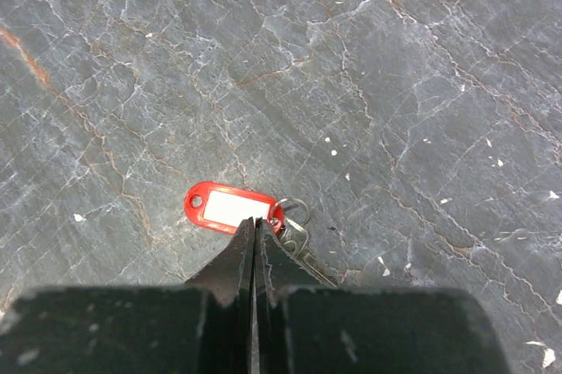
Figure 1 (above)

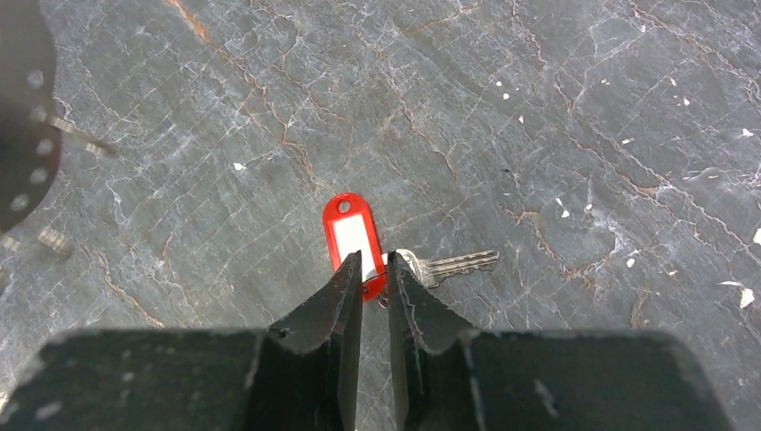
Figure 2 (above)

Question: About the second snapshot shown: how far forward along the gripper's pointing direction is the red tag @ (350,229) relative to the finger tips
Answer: 20 millimetres

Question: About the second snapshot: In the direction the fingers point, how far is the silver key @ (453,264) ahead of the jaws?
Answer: 7 millimetres

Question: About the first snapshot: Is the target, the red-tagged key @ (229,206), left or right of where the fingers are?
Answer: left

